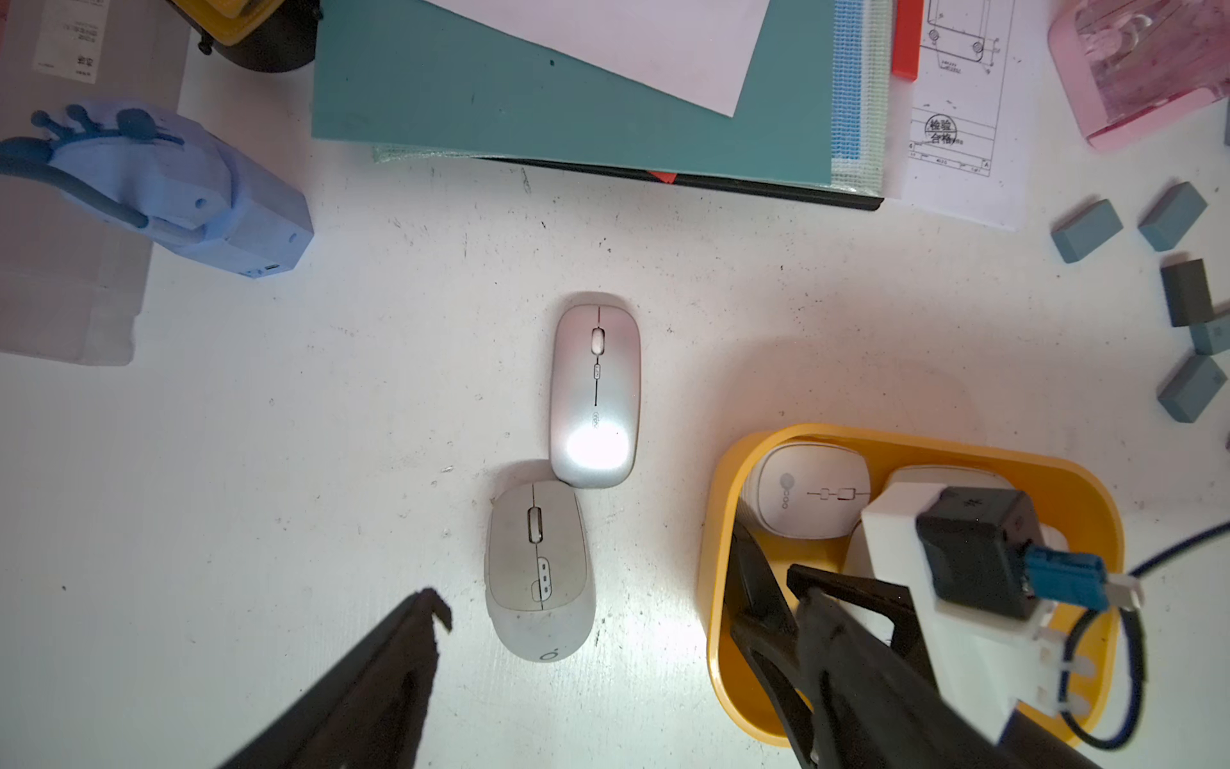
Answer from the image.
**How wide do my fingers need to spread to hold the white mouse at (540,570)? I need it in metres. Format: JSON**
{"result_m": 0.062}

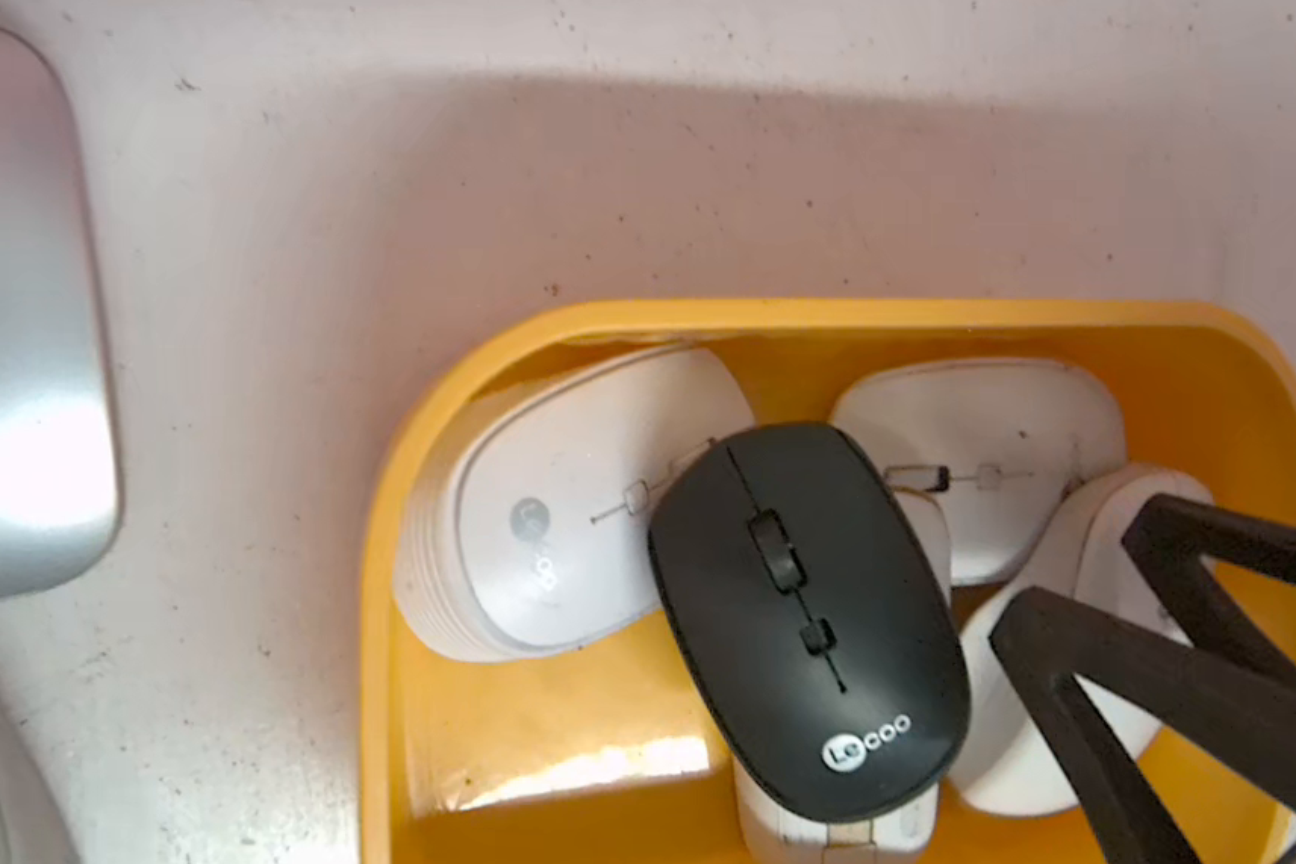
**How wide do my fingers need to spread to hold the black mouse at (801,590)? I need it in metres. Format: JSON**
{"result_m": 0.058}

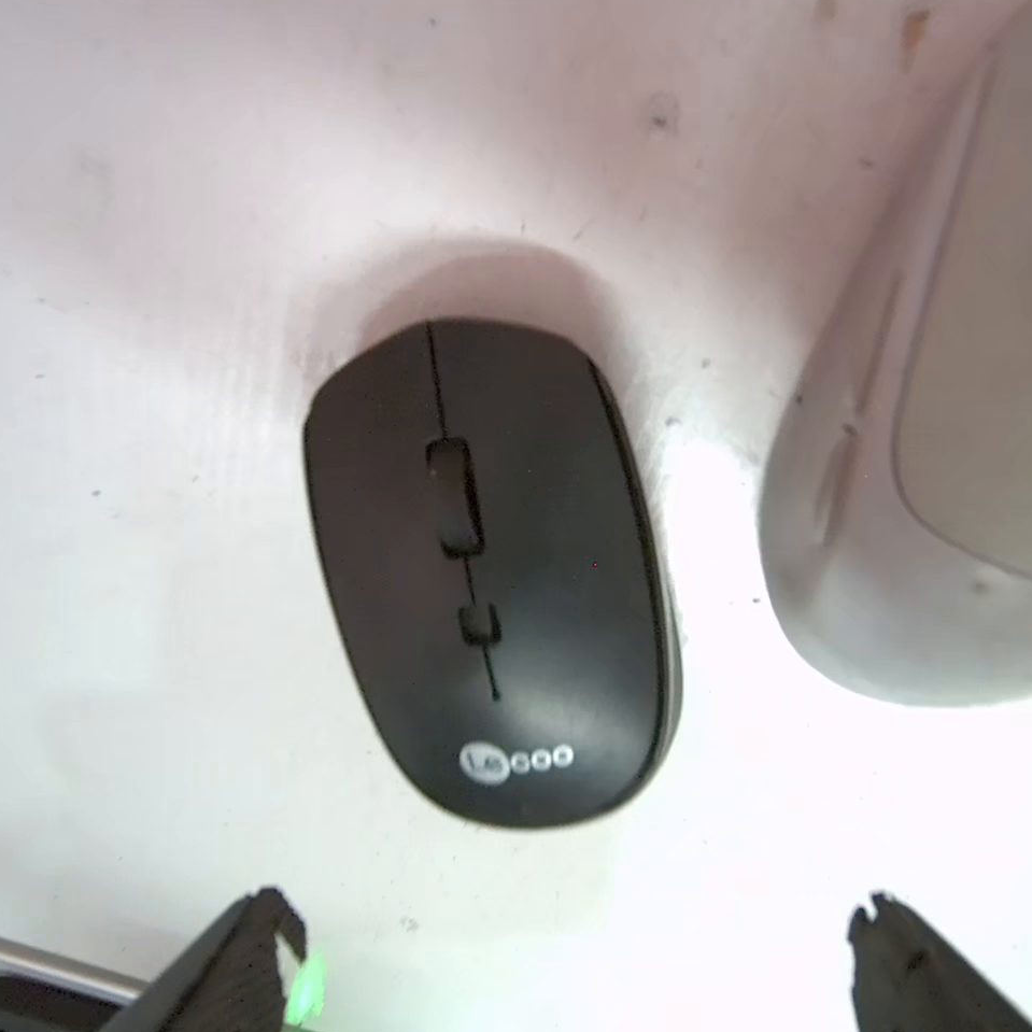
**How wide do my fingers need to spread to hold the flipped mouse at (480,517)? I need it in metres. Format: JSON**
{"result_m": 0.055}

